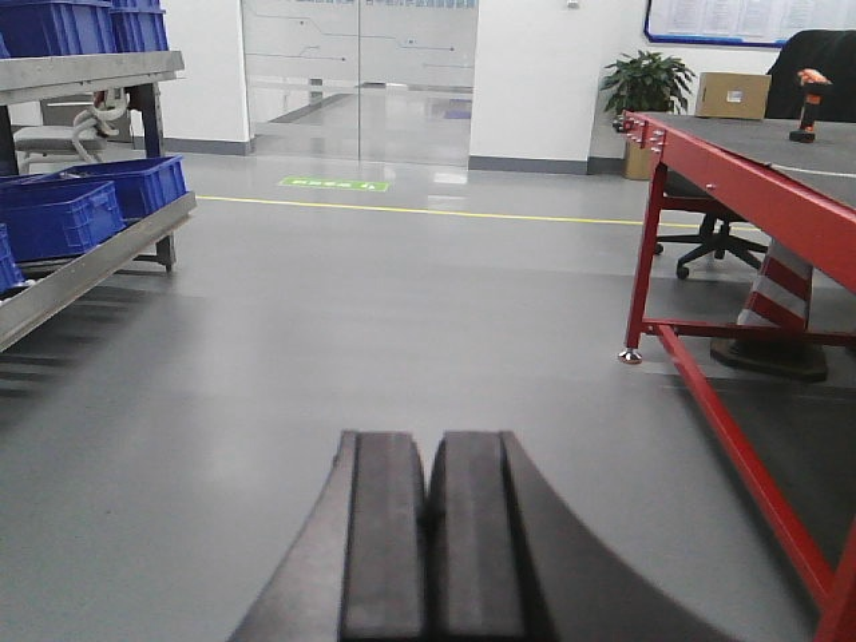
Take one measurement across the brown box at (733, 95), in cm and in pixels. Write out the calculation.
Real size ≈ 24.1 cm
Endpoints: (699, 94), (767, 97)
Size in the image = √((767 − 699)² + (97 − 94)²) = 68 px
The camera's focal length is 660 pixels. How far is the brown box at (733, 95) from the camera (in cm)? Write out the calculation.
Distance = focal length × real size / size in the image = 660 × 24.1 / 68 = 233.9 cm
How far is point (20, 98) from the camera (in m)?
1.612
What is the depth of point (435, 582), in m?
0.086
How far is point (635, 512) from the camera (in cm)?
153.0
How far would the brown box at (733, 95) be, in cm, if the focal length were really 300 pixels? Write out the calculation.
Distance = focal length × real size / size in the image = 300 × 24.1 / 68 = 106.3 cm
